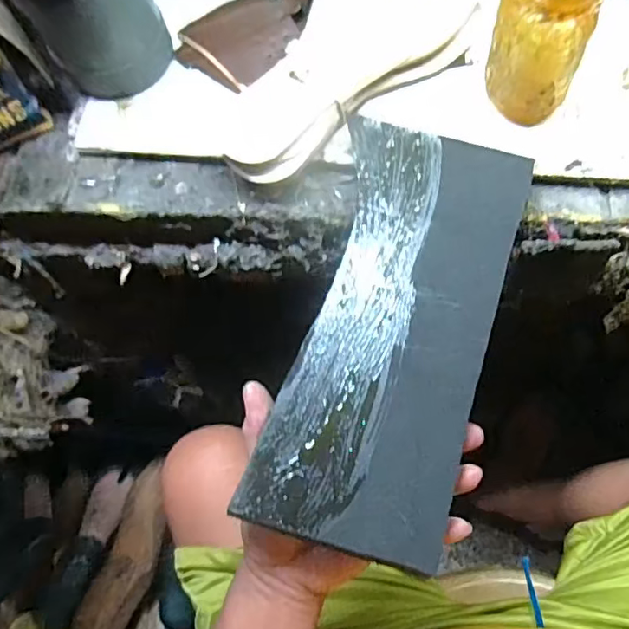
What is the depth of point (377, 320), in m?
0.369
